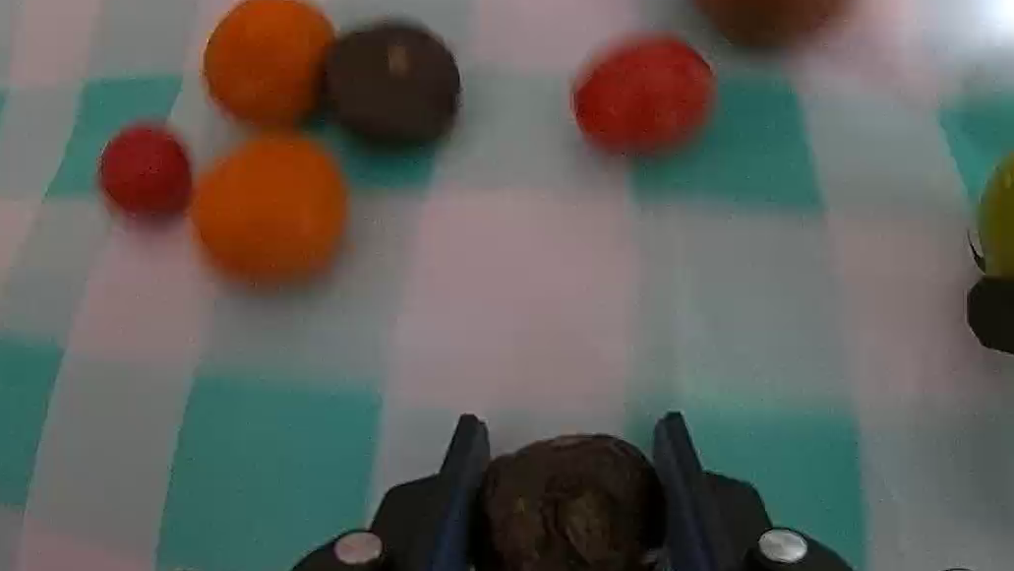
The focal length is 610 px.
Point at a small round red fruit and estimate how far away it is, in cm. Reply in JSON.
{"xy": [644, 96], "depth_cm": 14.4}
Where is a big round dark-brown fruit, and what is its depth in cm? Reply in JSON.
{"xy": [567, 519], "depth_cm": 9.0}
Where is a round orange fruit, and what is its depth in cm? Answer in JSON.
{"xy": [268, 212], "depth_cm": 12.4}
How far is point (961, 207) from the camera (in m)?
0.163
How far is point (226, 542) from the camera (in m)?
0.115
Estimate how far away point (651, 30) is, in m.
0.191
